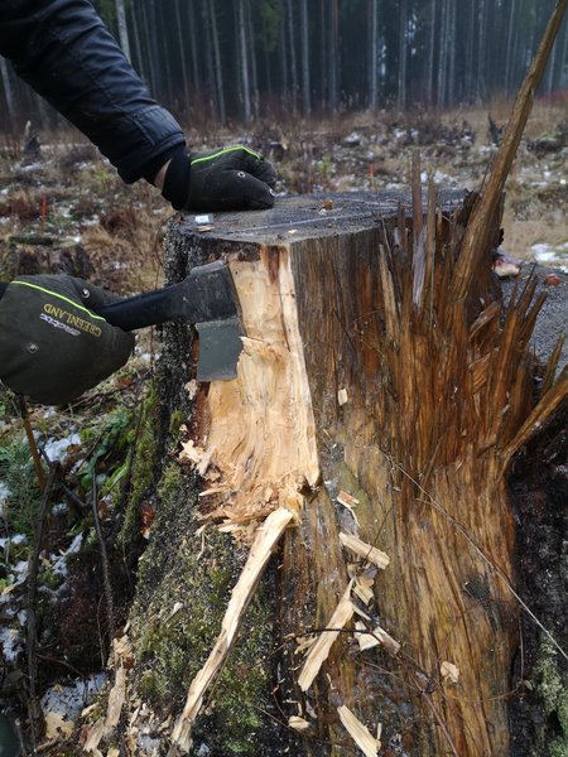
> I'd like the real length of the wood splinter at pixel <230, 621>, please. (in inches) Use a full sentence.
The actual length of the wood splinter at pixel <230, 621> is close to 9.0 inches.
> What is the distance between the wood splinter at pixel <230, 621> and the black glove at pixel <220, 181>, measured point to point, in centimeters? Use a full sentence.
The distance of the wood splinter at pixel <230, 621> from the black glove at pixel <220, 181> is about 51.7 centimeters.
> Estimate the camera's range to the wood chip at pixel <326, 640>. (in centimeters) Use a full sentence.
From the lens, the wood chip at pixel <326, 640> is about 61.9 centimeters away.
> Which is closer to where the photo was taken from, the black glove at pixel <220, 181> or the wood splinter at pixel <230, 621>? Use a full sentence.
Of the two, the black glove at pixel <220, 181> and the wood splinter at pixel <230, 621>, the one nearest the camera is the wood splinter.
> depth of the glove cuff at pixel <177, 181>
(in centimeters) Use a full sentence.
The glove cuff at pixel <177, 181> lies at roughly 92.7 centimeters from the camera.
